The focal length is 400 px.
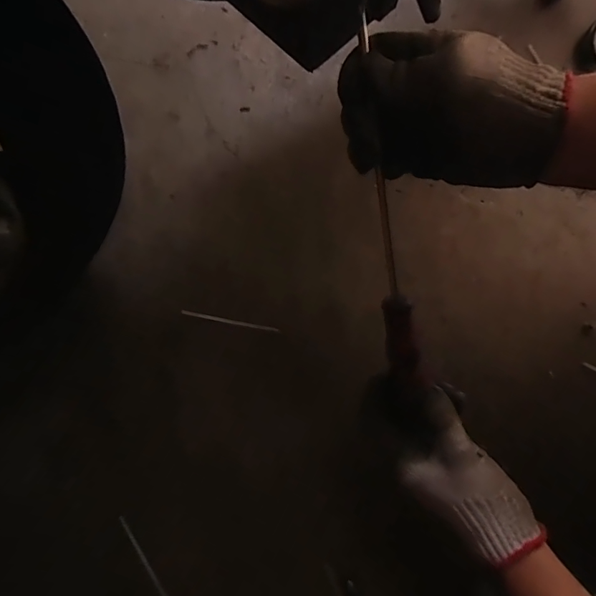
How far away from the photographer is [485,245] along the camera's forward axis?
482mm

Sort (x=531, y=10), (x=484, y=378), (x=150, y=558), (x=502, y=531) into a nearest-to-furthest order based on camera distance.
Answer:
(x=502, y=531) < (x=150, y=558) < (x=484, y=378) < (x=531, y=10)

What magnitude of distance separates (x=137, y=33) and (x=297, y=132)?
0.28 m

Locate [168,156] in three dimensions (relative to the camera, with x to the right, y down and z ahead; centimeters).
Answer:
(-16.0, -17.5, 49.8)

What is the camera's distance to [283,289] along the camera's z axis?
18.17 inches

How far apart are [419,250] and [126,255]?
1.109 feet

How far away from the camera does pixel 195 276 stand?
0.46m

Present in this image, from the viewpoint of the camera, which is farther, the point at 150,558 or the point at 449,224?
the point at 449,224

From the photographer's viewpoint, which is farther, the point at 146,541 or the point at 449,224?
the point at 449,224

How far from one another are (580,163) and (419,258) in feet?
0.77

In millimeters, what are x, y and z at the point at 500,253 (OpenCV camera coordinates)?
(241, -52, 479)

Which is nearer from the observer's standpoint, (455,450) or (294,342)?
(455,450)

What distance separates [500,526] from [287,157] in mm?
430

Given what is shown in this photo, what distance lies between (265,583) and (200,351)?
0.24 metres

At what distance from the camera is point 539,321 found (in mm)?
453

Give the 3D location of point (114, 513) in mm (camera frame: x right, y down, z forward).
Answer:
(-175, 206, 384)

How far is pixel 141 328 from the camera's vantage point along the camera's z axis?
0.42m

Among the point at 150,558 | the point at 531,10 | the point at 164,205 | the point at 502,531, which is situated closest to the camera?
the point at 502,531

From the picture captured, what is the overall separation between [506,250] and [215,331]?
1.162ft

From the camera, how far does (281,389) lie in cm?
39.9

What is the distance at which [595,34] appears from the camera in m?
0.57

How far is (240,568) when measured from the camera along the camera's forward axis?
0.42 metres

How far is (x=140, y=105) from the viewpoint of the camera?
52.2 cm
